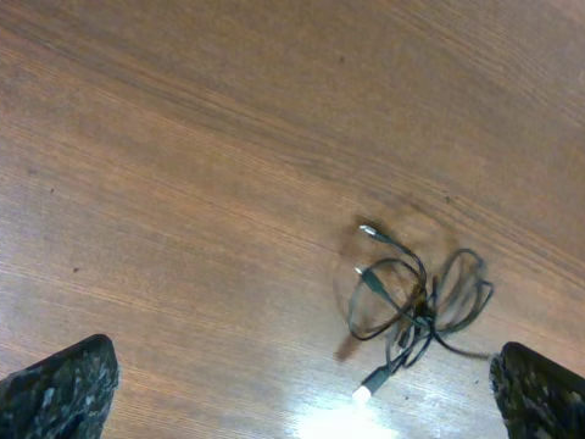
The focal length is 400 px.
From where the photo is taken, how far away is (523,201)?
0.43 metres

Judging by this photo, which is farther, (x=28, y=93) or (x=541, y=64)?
(x=541, y=64)

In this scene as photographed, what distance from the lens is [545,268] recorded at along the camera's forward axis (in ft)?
1.45

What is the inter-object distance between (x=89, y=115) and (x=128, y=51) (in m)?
0.06

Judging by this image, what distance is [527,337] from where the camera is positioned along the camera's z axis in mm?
445

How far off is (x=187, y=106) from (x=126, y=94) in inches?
1.96

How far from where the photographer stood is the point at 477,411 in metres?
0.44

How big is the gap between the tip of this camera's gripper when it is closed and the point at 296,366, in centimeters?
31.7

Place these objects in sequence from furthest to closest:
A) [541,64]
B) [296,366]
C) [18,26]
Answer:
1. [541,64]
2. [296,366]
3. [18,26]

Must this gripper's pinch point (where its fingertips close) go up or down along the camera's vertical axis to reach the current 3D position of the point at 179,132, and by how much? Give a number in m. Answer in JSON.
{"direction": "up", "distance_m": 0.110}

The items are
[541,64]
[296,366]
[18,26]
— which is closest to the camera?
[18,26]

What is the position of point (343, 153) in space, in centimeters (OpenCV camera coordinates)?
(4.9, -6.4, 38.2)

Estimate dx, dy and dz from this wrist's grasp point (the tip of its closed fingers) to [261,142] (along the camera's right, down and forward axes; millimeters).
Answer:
(-32, -105, 270)

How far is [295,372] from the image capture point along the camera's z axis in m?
0.39

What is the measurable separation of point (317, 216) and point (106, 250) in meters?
0.19

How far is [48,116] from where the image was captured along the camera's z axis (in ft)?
1.08

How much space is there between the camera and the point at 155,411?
368mm

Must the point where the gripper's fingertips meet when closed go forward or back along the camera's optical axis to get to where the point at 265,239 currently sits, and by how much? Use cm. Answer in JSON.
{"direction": "forward", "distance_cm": 27.9}

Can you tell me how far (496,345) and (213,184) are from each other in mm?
359

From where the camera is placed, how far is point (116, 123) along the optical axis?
1.116 ft

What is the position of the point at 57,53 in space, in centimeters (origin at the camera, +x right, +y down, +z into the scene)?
(-18.9, -13.4, 32.7)

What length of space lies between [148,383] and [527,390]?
355 millimetres

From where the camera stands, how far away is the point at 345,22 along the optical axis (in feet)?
1.22

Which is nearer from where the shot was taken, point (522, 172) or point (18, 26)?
point (18, 26)

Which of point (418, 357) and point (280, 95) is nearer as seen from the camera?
point (280, 95)

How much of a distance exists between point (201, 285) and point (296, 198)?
0.12 metres

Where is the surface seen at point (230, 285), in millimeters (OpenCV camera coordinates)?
(-57, 62, 372)
